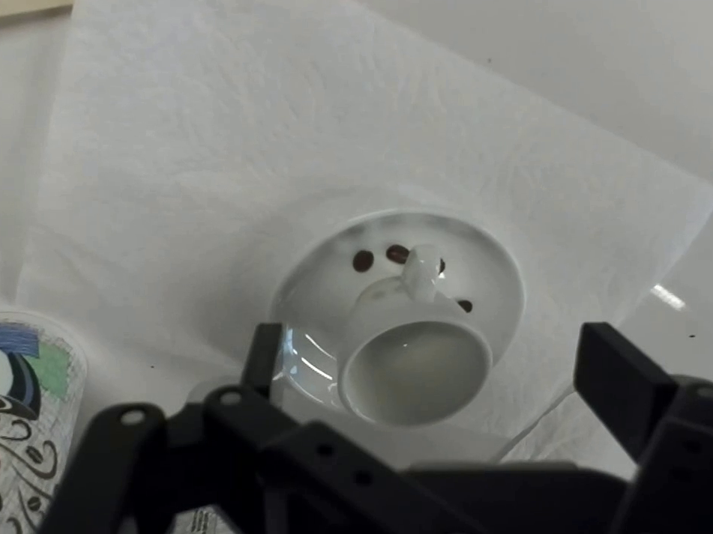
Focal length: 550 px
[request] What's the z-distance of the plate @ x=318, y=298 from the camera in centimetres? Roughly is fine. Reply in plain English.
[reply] Roughly 26 centimeters from the viewpoint.
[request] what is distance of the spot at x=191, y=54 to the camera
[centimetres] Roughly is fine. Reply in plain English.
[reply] Maybe 20 centimeters.
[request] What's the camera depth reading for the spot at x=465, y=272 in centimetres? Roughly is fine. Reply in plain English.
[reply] Its depth is about 26 centimeters.
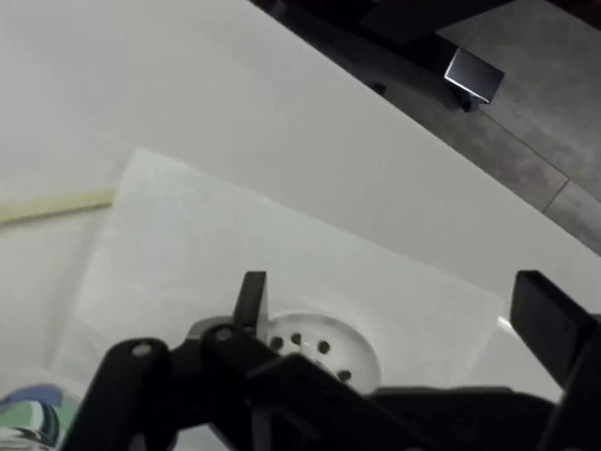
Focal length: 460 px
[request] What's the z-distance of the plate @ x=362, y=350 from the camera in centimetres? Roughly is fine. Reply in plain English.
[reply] Roughly 33 centimeters from the viewpoint.
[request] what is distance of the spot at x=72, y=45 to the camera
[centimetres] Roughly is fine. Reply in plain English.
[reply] Maybe 27 centimeters.
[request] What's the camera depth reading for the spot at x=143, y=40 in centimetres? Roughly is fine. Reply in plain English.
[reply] Its depth is about 27 centimeters.
